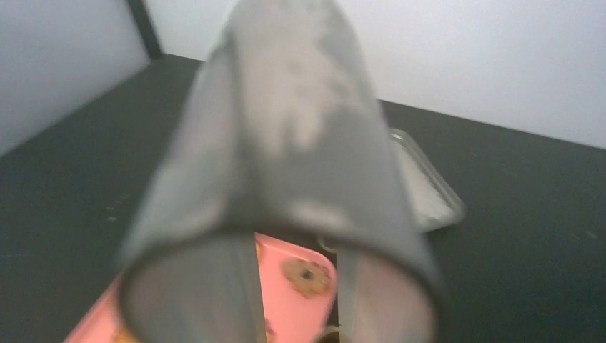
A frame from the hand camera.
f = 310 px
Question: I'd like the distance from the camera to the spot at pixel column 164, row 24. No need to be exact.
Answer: 73 cm

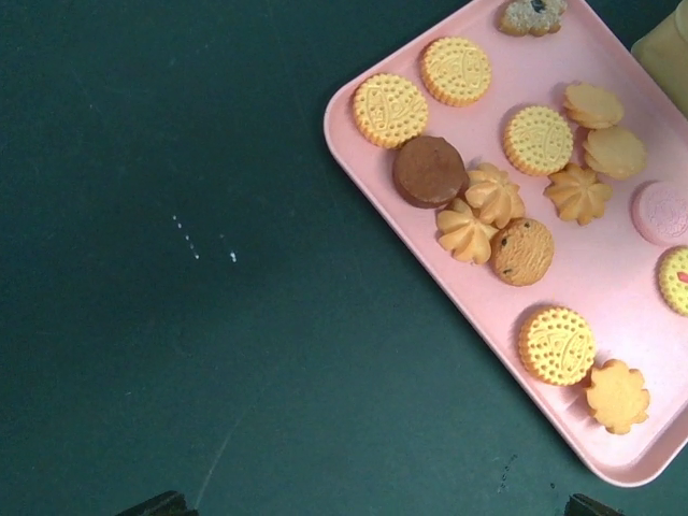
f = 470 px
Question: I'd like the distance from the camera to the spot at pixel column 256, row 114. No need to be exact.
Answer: 30 cm

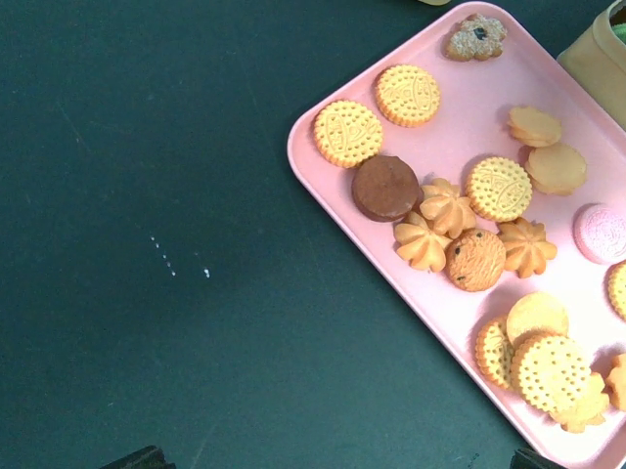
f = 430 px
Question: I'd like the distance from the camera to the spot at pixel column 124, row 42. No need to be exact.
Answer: 31 cm

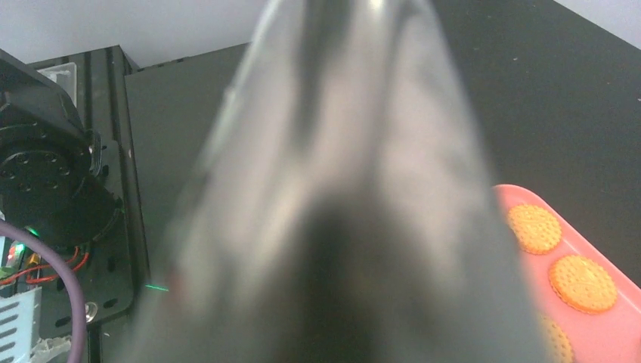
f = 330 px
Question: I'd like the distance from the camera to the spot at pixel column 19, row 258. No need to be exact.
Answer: 28 cm

